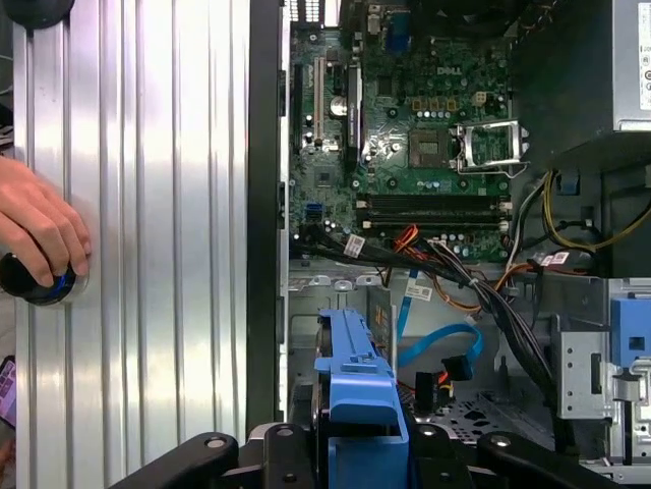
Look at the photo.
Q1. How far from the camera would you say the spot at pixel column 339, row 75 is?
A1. 42.0 centimetres

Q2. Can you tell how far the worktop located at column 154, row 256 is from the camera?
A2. 43.9 centimetres

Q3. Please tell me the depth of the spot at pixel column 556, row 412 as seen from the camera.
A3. 30.0 centimetres

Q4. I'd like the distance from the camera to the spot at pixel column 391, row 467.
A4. 10.4 centimetres

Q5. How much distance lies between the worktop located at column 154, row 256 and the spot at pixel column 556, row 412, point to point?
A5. 40.2 centimetres

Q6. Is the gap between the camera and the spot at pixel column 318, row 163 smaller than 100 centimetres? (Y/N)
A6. Y

